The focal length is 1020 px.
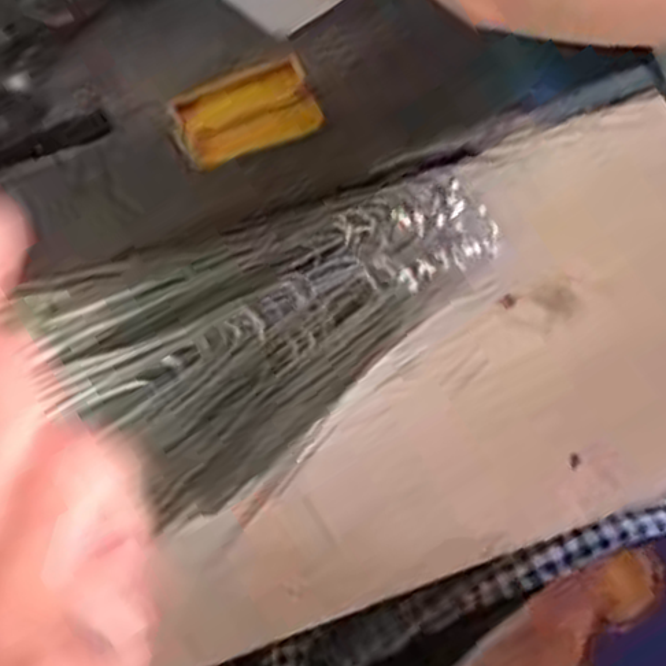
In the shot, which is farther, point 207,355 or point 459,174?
point 459,174

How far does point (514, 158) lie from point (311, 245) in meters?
0.10

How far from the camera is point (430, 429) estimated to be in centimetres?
42.2

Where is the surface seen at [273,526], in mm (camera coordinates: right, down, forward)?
(-24, 77, 407)

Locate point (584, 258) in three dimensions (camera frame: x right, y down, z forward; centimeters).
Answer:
(10.5, -3.2, 43.7)

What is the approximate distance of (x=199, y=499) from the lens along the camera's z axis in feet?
1.30

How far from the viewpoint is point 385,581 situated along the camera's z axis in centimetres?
41.6

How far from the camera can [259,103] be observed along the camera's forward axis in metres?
0.38

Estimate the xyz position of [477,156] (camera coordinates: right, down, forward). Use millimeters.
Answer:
(62, -76, 442)

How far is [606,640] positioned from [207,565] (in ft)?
0.52

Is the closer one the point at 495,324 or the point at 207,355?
the point at 207,355

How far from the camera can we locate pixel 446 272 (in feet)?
1.37

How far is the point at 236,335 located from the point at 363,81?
0.369ft

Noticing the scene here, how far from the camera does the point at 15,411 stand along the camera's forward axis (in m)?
0.18

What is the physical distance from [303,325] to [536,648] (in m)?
0.14

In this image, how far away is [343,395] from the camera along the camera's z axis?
414mm

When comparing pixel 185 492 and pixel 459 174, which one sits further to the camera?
pixel 459 174

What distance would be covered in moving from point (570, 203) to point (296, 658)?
230 mm

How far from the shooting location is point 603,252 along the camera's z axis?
17.24 inches

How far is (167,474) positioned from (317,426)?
2.48 inches

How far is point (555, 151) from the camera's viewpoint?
44.2 centimetres
